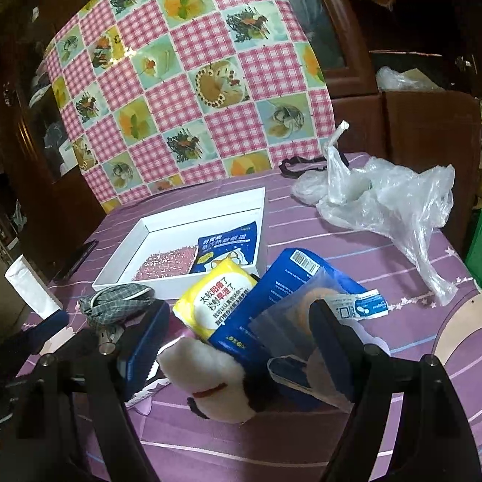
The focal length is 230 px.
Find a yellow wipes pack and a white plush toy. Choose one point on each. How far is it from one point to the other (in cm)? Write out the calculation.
Yellow wipes pack: at (214, 296), depth ~ 17.5 cm
White plush toy: at (203, 375), depth ~ 12.8 cm
Offset across the image ~ 4.4 cm
Depth offset = 17.5 - 12.8 = 4.7 cm
Distance = sqrt(offset across the image**2 + depth offset**2) = sqrt(4.4**2 + 4.7**2) = 6.4 cm
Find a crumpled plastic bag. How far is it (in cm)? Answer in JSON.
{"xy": [381, 200], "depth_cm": 20.3}
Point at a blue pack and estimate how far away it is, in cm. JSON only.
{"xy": [278, 293], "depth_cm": 18.8}
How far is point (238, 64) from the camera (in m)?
0.38
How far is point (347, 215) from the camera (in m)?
0.24
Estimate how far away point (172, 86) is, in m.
0.43
